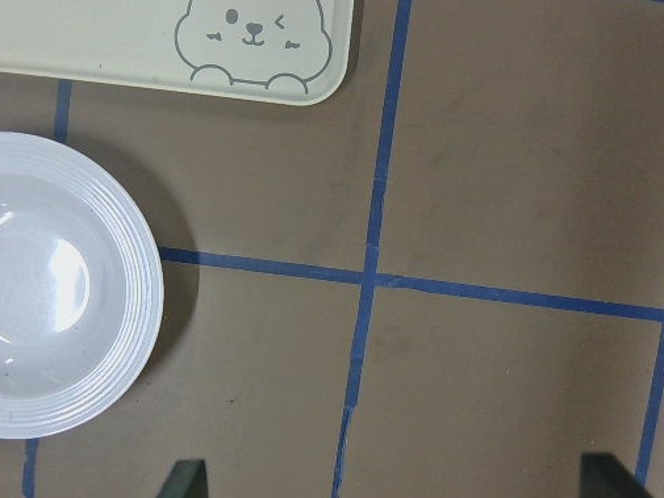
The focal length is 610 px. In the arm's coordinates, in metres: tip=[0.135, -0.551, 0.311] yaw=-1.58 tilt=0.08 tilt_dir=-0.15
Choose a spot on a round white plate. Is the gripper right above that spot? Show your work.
Round white plate: pixel (42, 281)
Spot straight below the gripper: (357, 313)
Error right in the image ≈ -0.238 m
Error up in the image ≈ 0.031 m
Image right, in the arm's axes = (cos(yaw), sin(yaw)) = (cos(-1.58), sin(-1.58)) = (-0.009, -1.000)
Image up, in the arm's axes = (-sin(yaw), cos(yaw)) = (1.000, -0.009)
Move = error right * image right + error up * image up = -0.238 * (-0.009, -1.000) + 0.031 * (1.000, -0.009) = (0.033, 0.238) m
Target = tip + move = (0.135, -0.551) + (0.033, 0.238) = (0.168, -0.313) m
Distance to move = sqrt(0.033^2 + 0.238^2) = 0.240 m
Lined up (within 0.02 m)? 0.240 >= 0.02, so no
